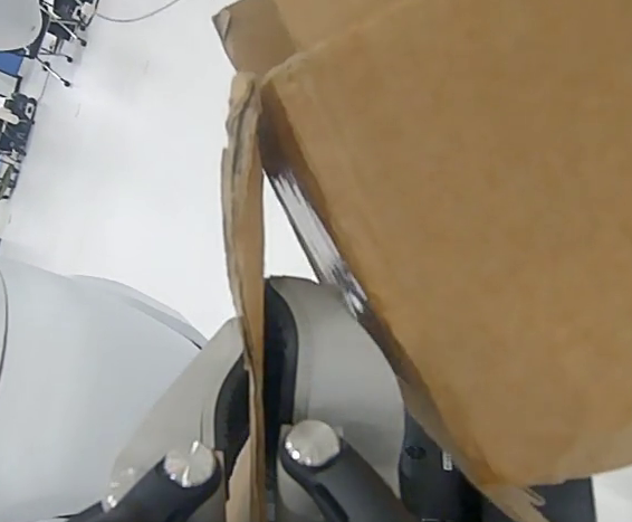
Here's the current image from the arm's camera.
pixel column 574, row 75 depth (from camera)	96 mm
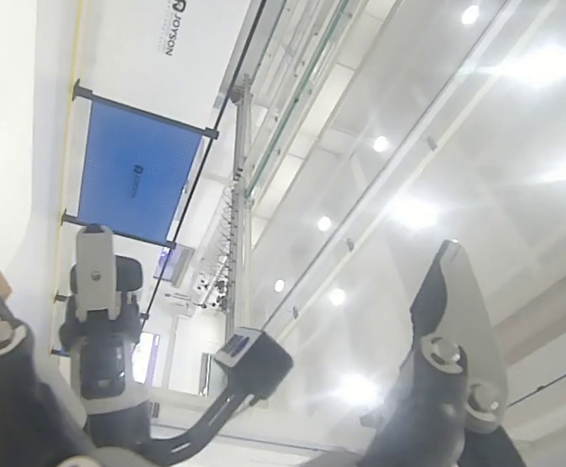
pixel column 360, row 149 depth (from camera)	5787 mm
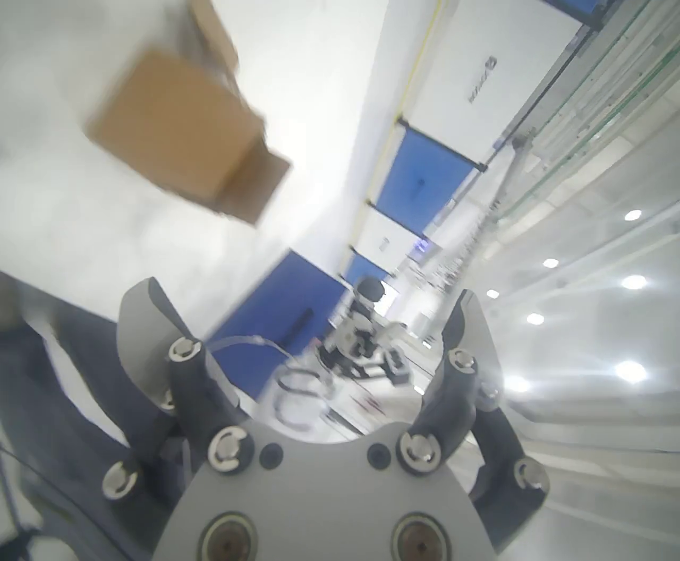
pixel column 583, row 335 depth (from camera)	4066 mm
